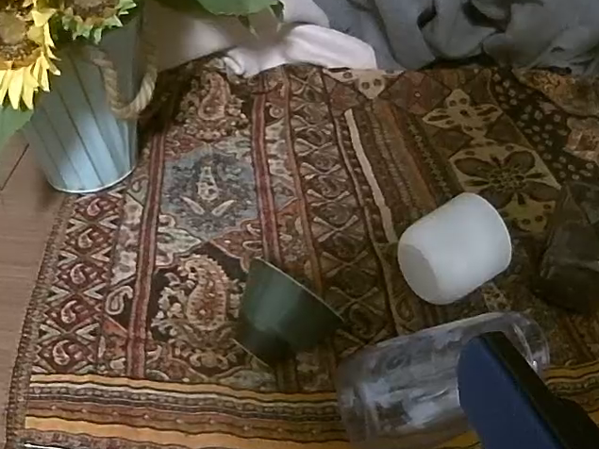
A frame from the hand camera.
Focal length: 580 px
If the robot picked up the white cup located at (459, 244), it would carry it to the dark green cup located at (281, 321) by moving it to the left in the frame.
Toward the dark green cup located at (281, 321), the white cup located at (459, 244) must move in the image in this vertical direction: down.
